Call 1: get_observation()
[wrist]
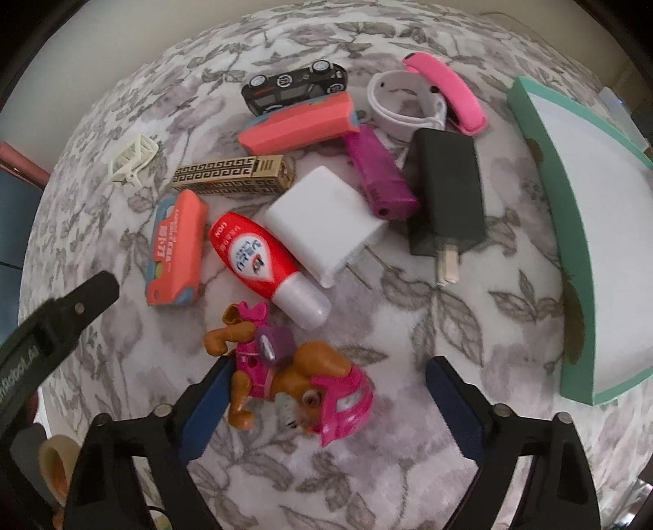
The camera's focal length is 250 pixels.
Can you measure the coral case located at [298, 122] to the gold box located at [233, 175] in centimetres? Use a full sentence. Between the coral case located at [298, 122] and the gold box located at [233, 175], the distance is 4.7 centimetres.
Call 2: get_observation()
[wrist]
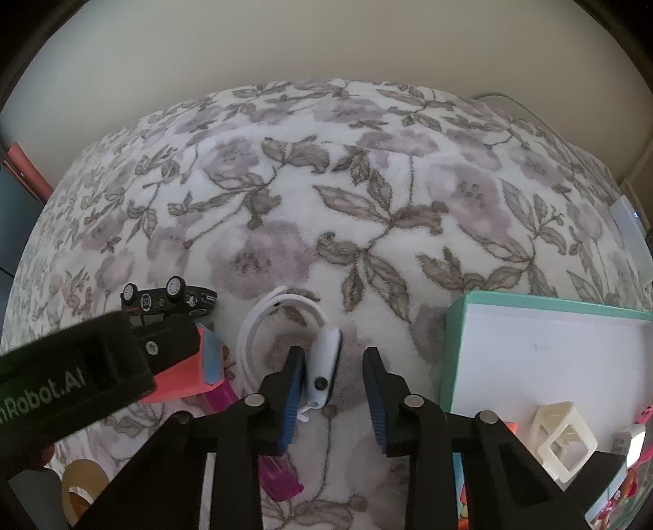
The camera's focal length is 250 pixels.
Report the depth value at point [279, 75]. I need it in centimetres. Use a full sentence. In this image, the depth of point [279, 75] is roughly 27.7 centimetres.
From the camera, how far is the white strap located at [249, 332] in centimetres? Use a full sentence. The scene depth at the white strap located at [249, 332] is 13.8 centimetres.
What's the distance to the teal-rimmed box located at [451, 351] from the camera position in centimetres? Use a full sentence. Measured from the camera, the teal-rimmed box located at [451, 351] is 11.2 centimetres away.
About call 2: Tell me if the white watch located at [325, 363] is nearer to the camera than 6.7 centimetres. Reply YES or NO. NO
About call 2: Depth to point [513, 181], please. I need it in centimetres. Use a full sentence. The z-distance from the camera to point [513, 181] is 16.9 centimetres.
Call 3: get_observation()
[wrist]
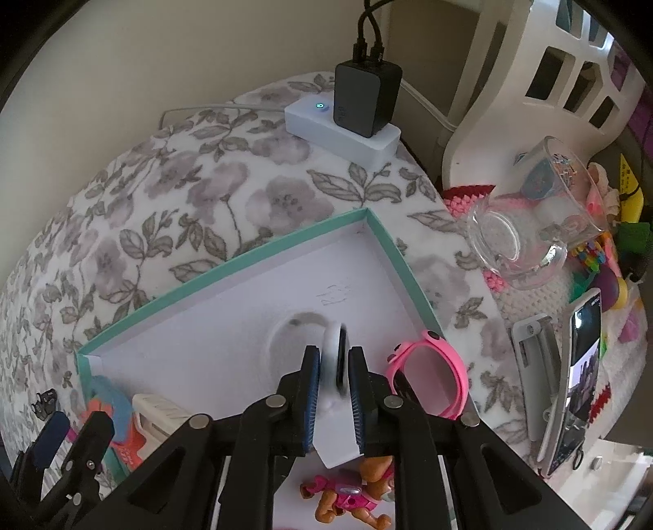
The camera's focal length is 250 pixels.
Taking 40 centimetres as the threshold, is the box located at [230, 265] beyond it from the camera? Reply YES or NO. NO
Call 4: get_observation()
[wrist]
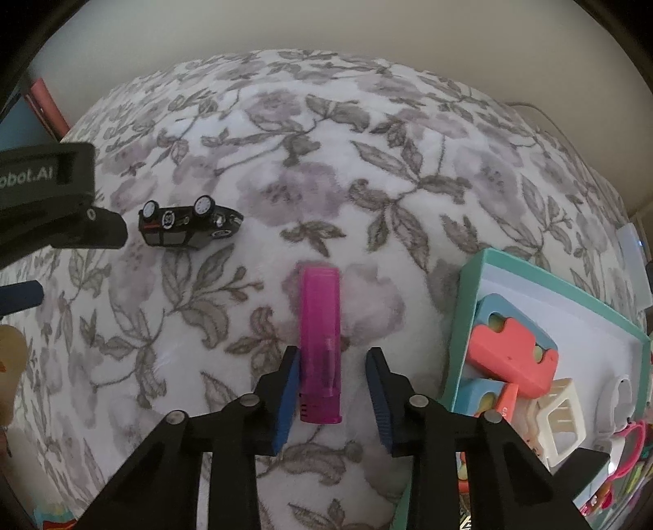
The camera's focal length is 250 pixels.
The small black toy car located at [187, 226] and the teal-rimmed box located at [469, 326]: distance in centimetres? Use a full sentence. A string stretched from the small black toy car located at [187, 226] to the teal-rimmed box located at [469, 326] would measure 15.4 centimetres.
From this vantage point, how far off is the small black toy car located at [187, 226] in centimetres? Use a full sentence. Seen from the camera, the small black toy car located at [187, 226] lies at a depth of 12.3 centimetres.
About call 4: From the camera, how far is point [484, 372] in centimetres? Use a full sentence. As far as I can tell, point [484, 372] is 11.3 centimetres from the camera.
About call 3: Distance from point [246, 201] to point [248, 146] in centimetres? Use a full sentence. Point [248, 146] and point [246, 201] sit about 7.9 centimetres from each other.
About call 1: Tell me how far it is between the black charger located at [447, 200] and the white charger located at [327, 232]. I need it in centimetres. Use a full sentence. distance from the black charger located at [447, 200] to the white charger located at [327, 232] is roughly 5.2 centimetres
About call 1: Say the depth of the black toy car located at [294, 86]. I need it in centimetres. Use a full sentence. The black toy car located at [294, 86] has a depth from the camera of 12.3 centimetres.
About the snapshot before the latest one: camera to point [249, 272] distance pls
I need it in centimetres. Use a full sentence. Relative to the camera, point [249, 272] sits at a depth of 17.6 centimetres.
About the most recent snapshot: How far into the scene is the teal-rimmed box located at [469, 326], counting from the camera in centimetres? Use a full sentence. The scene depth at the teal-rimmed box located at [469, 326] is 10.1 centimetres.
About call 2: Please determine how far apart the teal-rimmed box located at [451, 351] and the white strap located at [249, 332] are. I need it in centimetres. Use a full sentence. The straight-line distance between the teal-rimmed box located at [451, 351] and the white strap located at [249, 332] is 11.0 centimetres.
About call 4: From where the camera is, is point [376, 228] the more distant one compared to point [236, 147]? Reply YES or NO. NO
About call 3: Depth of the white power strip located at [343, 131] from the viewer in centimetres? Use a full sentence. The white power strip located at [343, 131] appears at a camera distance of 19.5 centimetres.
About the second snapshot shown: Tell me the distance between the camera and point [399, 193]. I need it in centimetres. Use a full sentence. The camera is separated from point [399, 193] by 16.9 centimetres.
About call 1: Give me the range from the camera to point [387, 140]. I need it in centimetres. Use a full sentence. Seen from the camera, point [387, 140] lies at a depth of 13.6 centimetres.
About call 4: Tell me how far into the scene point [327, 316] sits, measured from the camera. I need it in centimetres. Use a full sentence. The distance from the camera to point [327, 316] comes out to 12.2 centimetres.
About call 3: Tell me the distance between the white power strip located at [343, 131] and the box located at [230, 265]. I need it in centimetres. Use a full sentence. The distance of the white power strip located at [343, 131] from the box located at [230, 265] is about 15.3 centimetres.
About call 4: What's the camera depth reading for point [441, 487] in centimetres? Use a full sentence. As far as I can tell, point [441, 487] is 4.2 centimetres from the camera.
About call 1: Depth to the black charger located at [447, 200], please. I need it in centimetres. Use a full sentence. The camera is separated from the black charger located at [447, 200] by 8.6 centimetres.
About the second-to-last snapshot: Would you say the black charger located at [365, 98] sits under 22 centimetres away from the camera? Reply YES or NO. YES
